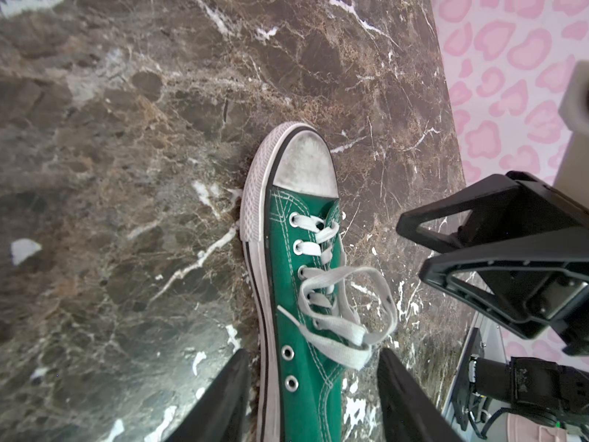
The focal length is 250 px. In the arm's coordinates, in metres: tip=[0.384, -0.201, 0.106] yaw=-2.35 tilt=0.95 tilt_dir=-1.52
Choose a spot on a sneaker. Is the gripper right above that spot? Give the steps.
Sneaker: pixel (315, 339)
Going straight down, the gripper lands at: (208, 324)
Offset right in the picture ≈ 0.046 m
Offset up in the picture ≈ -0.008 m
Picture right, in the arm's axes = (cos(yaw), sin(yaw)) = (cos(-2.35), sin(-2.35)) = (-0.703, -0.711)
Picture up, in the arm's axes = (-sin(yaw), cos(yaw)) = (0.711, -0.703)
Move = offset right × picture right + offset up × picture up = 0.046 × (-0.703, -0.711) + (-0.008) × (0.711, -0.703) = (-0.038, -0.027) m
Target = tip + move = (0.384, -0.201) + (-0.038, -0.027) = (0.346, -0.228) m
Distance to move = √((-0.038)² + (-0.027)²) = 0.047 m
Lined up (within 0.02 m)? 0.047 ≥ 0.02, so no
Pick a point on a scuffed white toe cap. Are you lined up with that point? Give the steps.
Scuffed white toe cap: pixel (305, 174)
Going straight down, the gripper lands at: (208, 324)
Offset right in the picture ≈ 0.046 m
Offset up in the picture ≈ 0.096 m
Picture right, in the arm's axes = (cos(yaw), sin(yaw)) = (cos(-2.35), sin(-2.35)) = (-0.703, -0.711)
Picture up, in the arm's axes = (-sin(yaw), cos(yaw)) = (0.711, -0.703)
Move = offset right × picture right + offset up × picture up = 0.046 × (-0.703, -0.711) + 0.096 × (0.711, -0.703) = (0.036, -0.100) m
Target = tip + move = (0.384, -0.201) + (0.036, -0.100) = (0.420, -0.301) m
Distance to move = √(0.036² + (-0.100)²) = 0.106 m
Lined up (within 0.02 m)? 0.106 ≥ 0.02, so no
